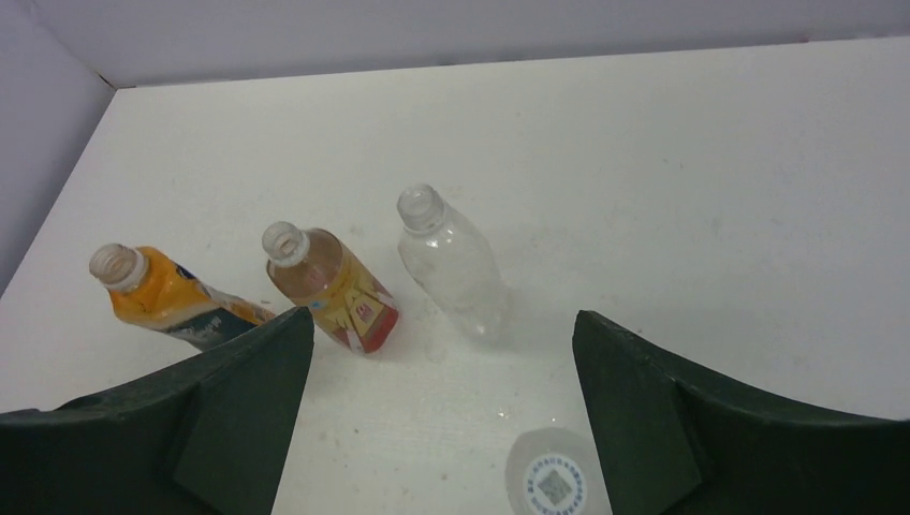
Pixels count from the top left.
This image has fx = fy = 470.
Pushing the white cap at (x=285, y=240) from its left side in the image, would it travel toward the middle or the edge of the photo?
The middle.
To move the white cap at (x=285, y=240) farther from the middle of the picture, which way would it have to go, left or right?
Left.
